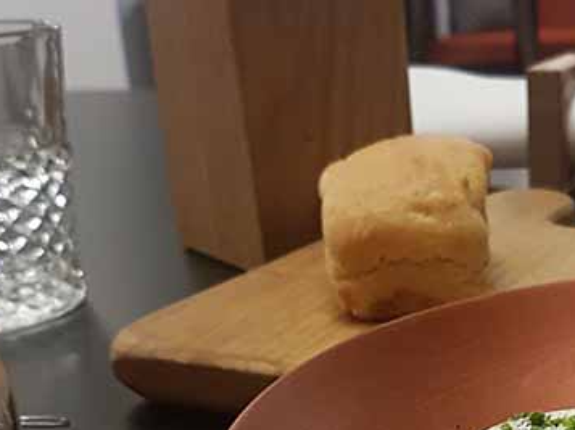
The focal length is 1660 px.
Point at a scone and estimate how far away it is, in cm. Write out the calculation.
Pixel: (406, 224)
Edges: (355, 316), (455, 139)
Apparent size = √((455 − 355)² + (316 − 139)²) = 203 px
Physical size ≈ 6.8 cm
Distance = focal length × physical size / apparent size = 1660 × 6.8 / 203 = 55.6 cm
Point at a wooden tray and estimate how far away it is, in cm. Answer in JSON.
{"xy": [314, 321], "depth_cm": 55.4}
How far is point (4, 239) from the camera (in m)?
0.578
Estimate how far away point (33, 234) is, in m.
0.586
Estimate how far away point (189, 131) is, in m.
0.658
